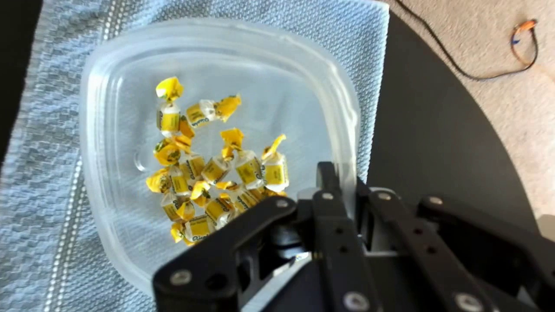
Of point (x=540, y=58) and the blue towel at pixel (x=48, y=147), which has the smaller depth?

the blue towel at pixel (x=48, y=147)

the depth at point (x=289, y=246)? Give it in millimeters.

123 millimeters

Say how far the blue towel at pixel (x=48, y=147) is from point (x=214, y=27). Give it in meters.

0.211 meters

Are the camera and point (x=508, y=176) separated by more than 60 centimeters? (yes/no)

no

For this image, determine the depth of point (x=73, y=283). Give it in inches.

11.0 inches

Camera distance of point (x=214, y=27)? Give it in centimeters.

16.2 centimeters

